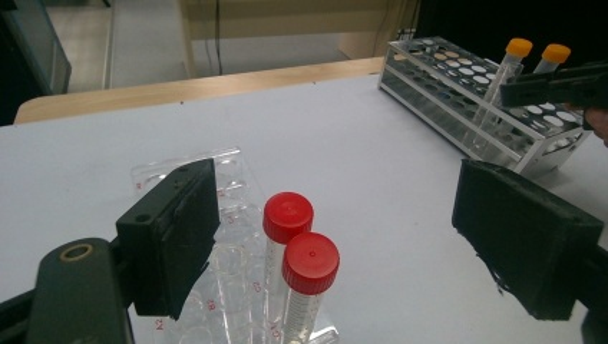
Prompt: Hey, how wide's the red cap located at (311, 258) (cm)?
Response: About 2.0 centimetres.

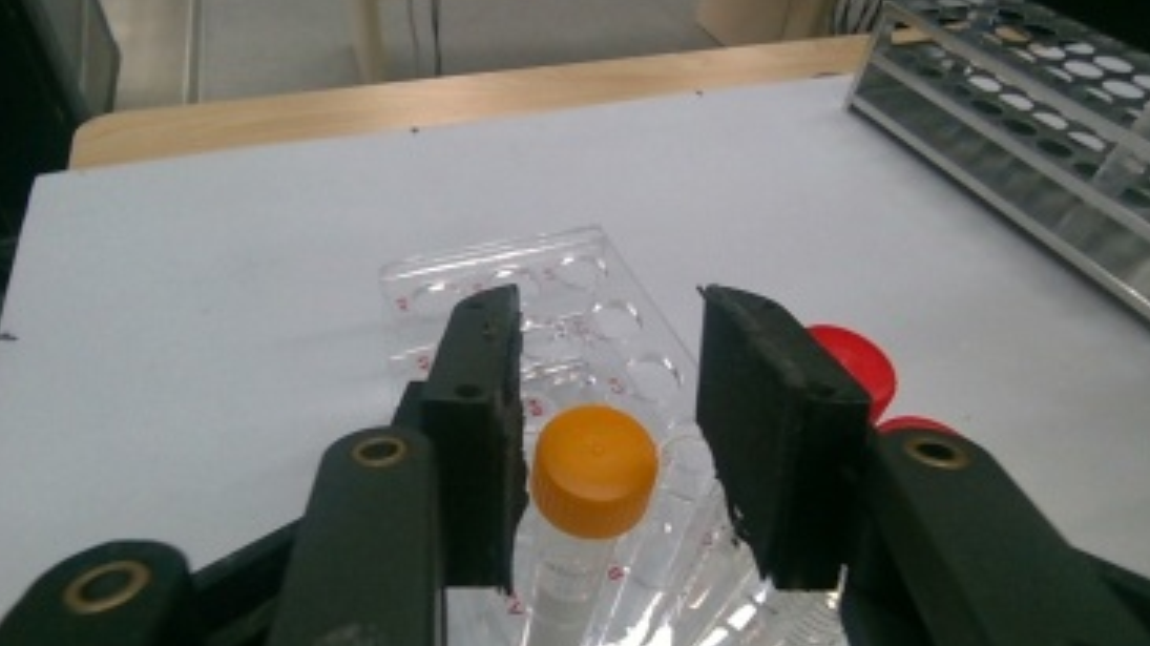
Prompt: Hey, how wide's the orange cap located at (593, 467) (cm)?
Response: About 1.7 centimetres.

